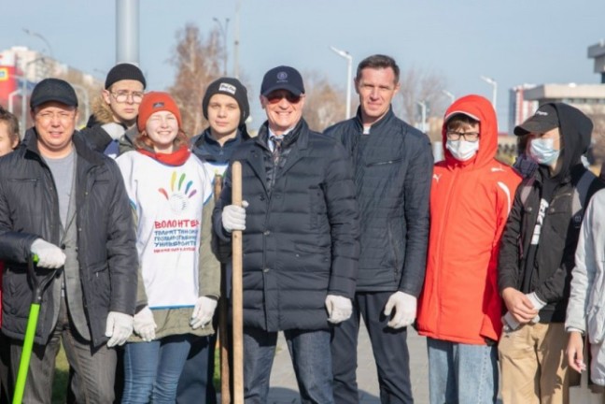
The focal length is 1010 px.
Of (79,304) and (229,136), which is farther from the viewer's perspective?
(229,136)

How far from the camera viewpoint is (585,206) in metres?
5.07

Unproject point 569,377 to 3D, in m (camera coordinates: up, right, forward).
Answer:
(-0.90, 1.37, 5.16)

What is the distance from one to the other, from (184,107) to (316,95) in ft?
86.2

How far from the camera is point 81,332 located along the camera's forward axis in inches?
199

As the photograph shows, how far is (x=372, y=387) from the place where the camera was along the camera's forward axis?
787cm

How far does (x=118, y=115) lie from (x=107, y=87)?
0.75 ft

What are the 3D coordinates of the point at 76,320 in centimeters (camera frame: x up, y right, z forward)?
(-59, -113, 504)

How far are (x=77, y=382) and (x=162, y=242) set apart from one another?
85 cm

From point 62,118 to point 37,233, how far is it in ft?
1.97

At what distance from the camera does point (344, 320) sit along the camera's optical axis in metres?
5.50

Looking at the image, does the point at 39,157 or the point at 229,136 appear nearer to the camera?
the point at 39,157

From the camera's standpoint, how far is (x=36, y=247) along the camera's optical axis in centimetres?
484

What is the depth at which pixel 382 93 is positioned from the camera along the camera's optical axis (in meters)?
5.69

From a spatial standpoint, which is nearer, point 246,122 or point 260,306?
point 260,306

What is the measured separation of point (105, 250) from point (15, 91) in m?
75.5

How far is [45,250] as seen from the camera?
15.8 feet

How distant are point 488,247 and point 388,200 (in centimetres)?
60

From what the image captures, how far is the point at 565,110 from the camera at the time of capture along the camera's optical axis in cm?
526

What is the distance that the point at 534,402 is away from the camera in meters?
5.29

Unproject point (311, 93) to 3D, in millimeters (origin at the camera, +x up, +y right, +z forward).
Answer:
(7379, 607, 68938)
